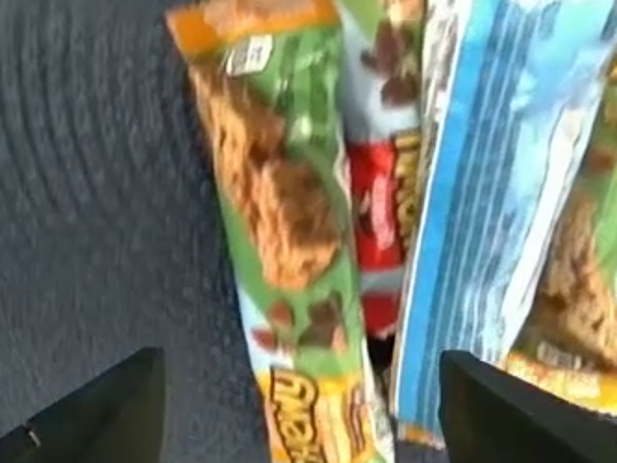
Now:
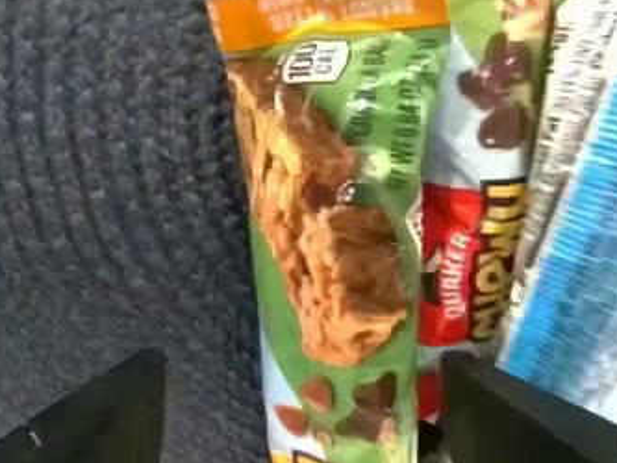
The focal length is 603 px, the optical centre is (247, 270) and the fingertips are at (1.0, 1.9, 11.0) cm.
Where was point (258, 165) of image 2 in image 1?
[216, 140]
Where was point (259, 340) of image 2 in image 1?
[234, 279]
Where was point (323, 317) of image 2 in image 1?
[277, 252]
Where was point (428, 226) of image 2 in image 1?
[355, 174]
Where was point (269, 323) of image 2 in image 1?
[238, 262]
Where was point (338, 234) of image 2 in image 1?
[278, 184]
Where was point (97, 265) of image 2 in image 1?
[103, 232]
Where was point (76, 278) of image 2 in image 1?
[88, 245]
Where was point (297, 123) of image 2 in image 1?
[240, 103]
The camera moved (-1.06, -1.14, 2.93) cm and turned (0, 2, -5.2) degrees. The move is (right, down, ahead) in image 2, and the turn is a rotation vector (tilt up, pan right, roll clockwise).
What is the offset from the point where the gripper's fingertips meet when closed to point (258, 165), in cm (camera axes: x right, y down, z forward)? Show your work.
Match in image 1: (216, 140)
Lens distortion: small
With the camera's turn undone = (216, 140) rotated by (0, -2, 5.2) degrees = (207, 136)
Shift in x = 207 - 258 = -51 px
Pixels from centre = 207 - 247 = -40 px
Depth = (focal length × move right - pixels from centre × move ahead) / shift = (603 × (-1.06) - (-40) × 2.93) / (-51) = (-639.18 - (-117.2)) / (-51) = -521.98 / (-51) = 10.2 cm
Right of the camera = (x - centre x) × depth / focal length = (258 - 247) × 10.2 / 603 = 0.2 cm
Down from the camera = (y - centre y) × depth / focal length = (165 - 270) × 10.2 / 603 = -1.8 cm
From the fingertips = (right, down, depth) - fingertips = (0.2, -1.8, 10.2) - (1.0, 1.9, 11.0) = (-0.8, -3.7, -0.8) cm
Between the fingers? no
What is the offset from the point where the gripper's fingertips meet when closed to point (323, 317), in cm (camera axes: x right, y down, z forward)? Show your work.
Match in image 1: (277, 252)
Lens distortion: small
With the camera's turn undone = (277, 252) rotated by (0, -2, 5.2) degrees = (257, 254)
Shift in x = 257 - 323 = -66 px
Pixels from centre = 257 - 247 = 10 px
Depth = (focal length × move right - pixels from centre × move ahead) / shift = (603 × (-1.06) - 10 × 2.93) / (-66) = (-639.18 - 29.3) / (-66) = -668.48 / (-66) = 10.1 cm
Right of the camera = (x - centre x) × depth / focal length = (323 - 247) × 10.1 / 603 = 1.3 cm
Down from the camera = (y - centre y) × depth / focal length = (317 - 270) × 10.1 / 603 = 0.8 cm
From the fingertips = (right, down, depth) - fingertips = (1.3, 0.8, 10.1) - (1.0, 1.9, 11.0) = (0.3, -1.1, -0.9) cm
Between the fingers? maybe
